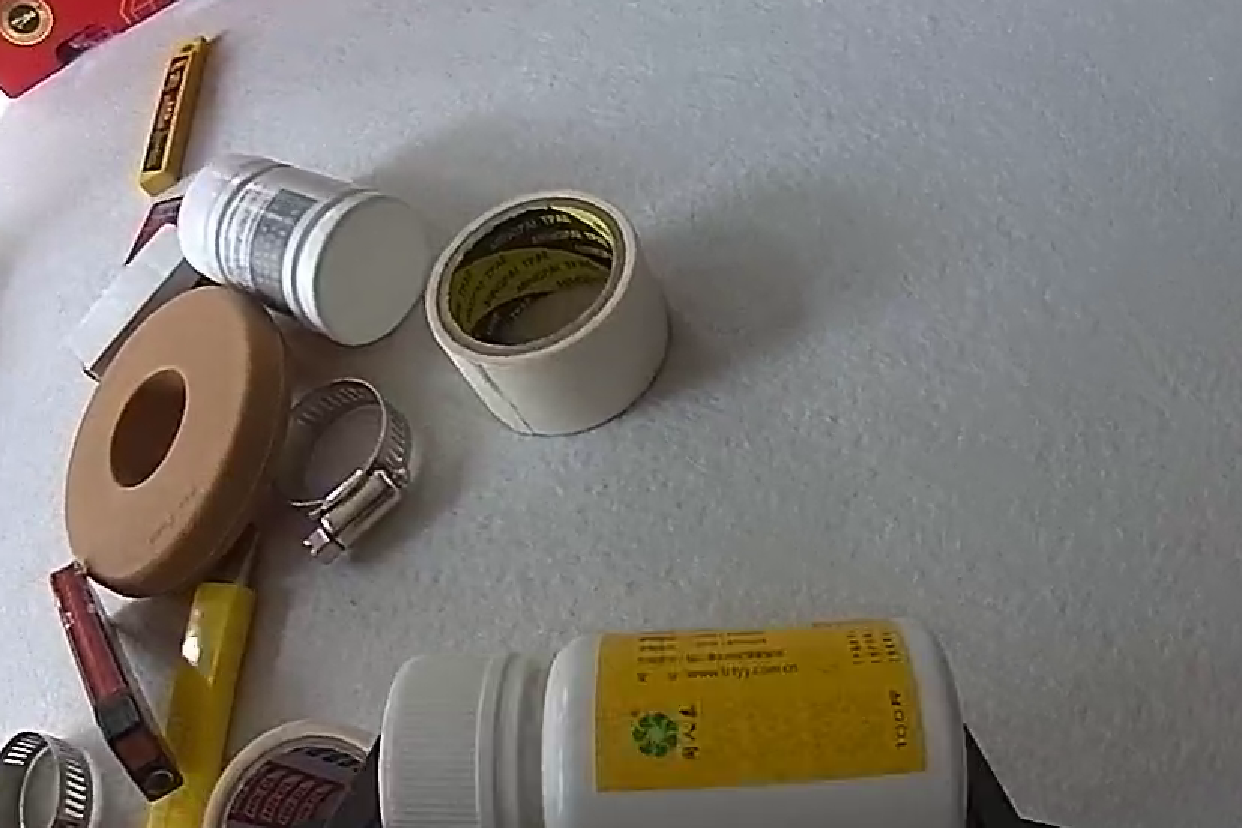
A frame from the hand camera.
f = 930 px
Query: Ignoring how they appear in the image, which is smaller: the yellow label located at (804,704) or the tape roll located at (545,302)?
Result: yellow label
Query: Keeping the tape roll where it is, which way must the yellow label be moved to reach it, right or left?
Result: left
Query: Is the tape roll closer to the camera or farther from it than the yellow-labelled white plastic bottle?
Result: farther
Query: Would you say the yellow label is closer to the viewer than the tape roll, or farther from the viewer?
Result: closer
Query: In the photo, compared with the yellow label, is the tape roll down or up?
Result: up
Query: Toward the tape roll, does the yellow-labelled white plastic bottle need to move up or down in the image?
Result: up
